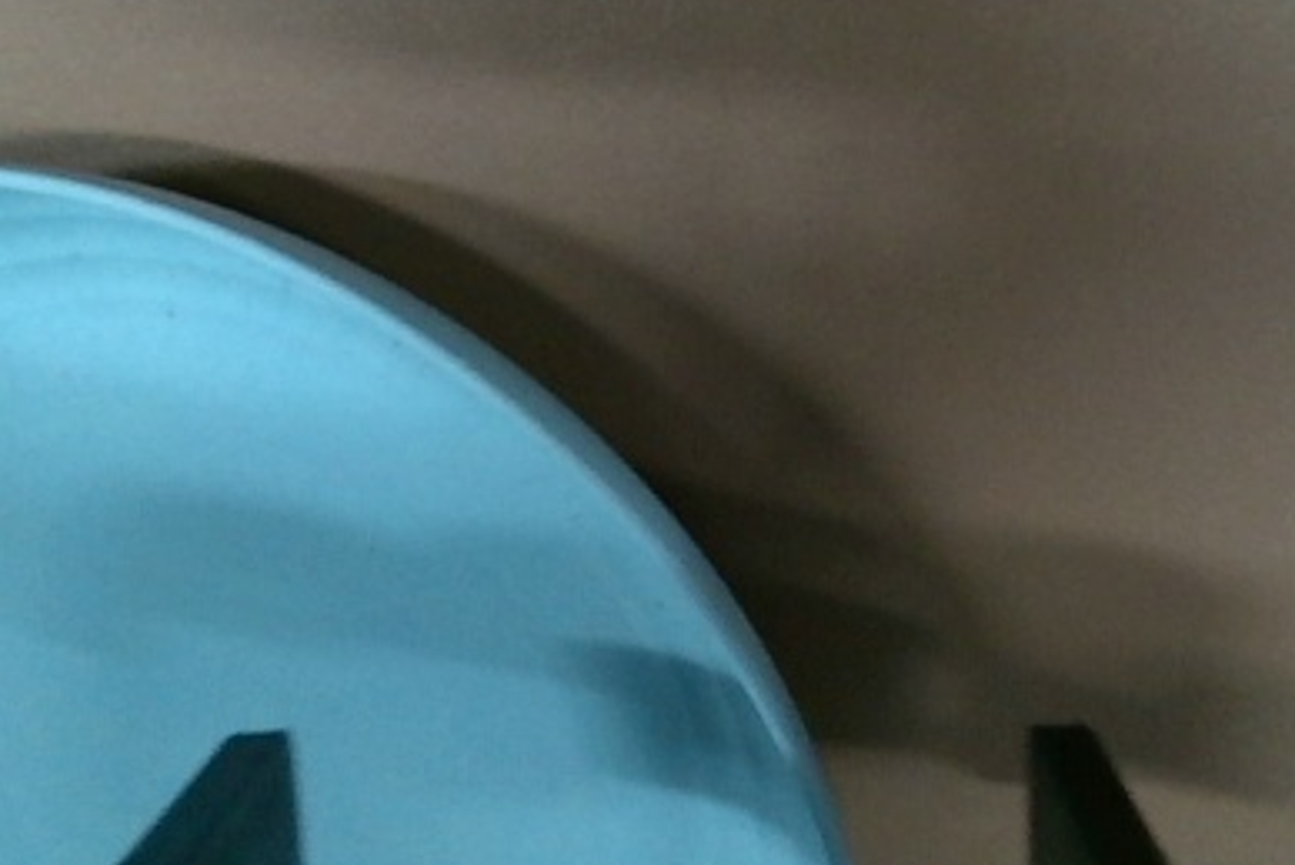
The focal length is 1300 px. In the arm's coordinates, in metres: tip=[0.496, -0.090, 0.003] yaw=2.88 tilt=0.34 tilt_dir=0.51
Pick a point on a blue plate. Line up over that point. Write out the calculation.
Blue plate: at (71, 475)
Spot straight below the gripper: (684, 712)
Error right in the picture: about -0.091 m
Error up in the picture: about 0.023 m
Picture right, in the arm's axes = (cos(yaw), sin(yaw)) = (cos(2.88), sin(2.88)) = (-0.966, 0.259)
Picture up, in the arm's axes = (-sin(yaw), cos(yaw)) = (-0.259, -0.966)
Move = error right * picture right + error up * picture up = -0.091 * (-0.966, 0.259) + 0.023 * (-0.259, -0.966) = (0.082, -0.046) m
Goal = tip + move = (0.496, -0.090) + (0.082, -0.046) = (0.578, -0.136) m
Distance to move = sqrt(0.082^2 + (-0.046)^2) = 0.094 m
Lined up before moving (within 0.02 m)? 0.094 >= 0.02, so no
